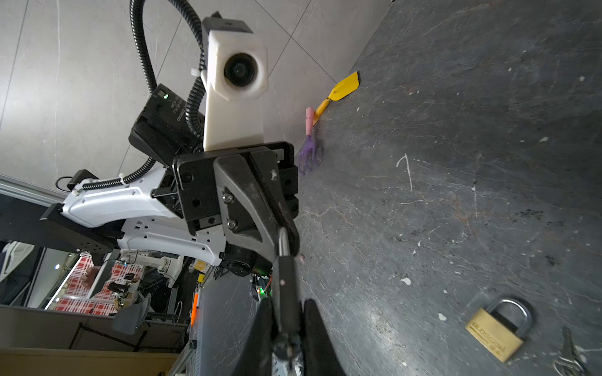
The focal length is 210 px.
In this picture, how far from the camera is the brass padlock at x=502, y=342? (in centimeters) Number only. 19.8
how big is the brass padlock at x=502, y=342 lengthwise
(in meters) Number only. 0.052
